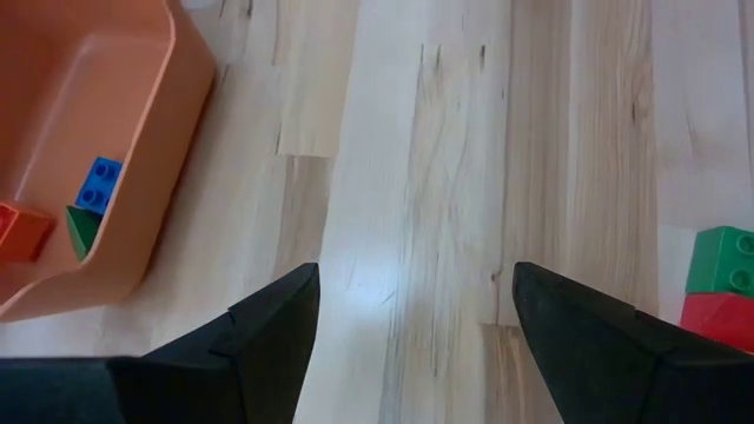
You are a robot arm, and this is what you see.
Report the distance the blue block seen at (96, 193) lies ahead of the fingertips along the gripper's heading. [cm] Roughly 11.2 cm.
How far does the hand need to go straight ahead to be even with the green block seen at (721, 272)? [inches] Roughly 2.1 in.
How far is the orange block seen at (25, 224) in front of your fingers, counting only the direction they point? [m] Roughly 0.116 m.
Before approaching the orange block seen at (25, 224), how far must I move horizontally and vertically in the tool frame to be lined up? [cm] 22.6 cm left and 2.8 cm down.
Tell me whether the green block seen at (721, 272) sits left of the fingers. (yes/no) No.
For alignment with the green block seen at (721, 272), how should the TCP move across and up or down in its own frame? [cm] 14.2 cm right and 2.6 cm down.
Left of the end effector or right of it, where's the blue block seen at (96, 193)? Left.
